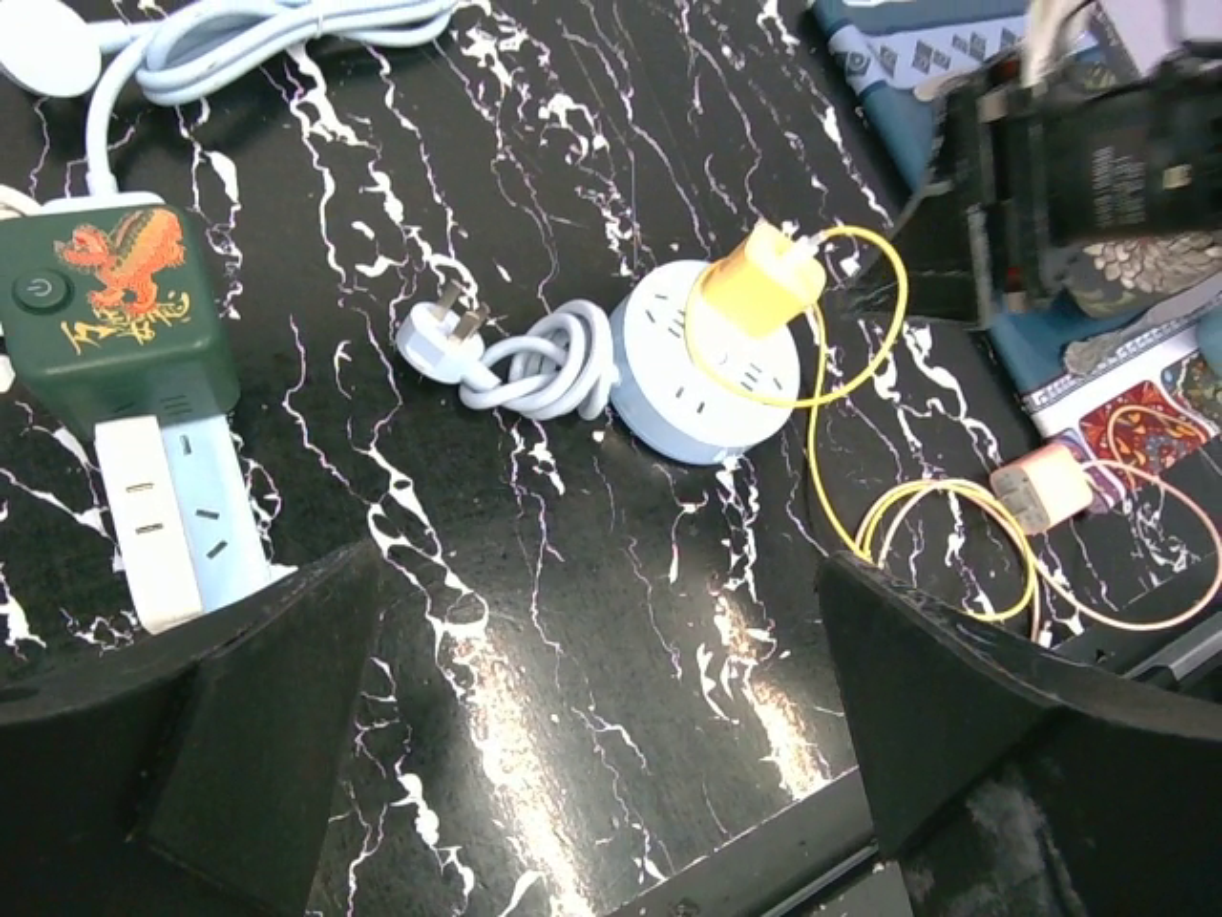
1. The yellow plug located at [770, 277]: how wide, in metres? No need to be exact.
0.05 m.
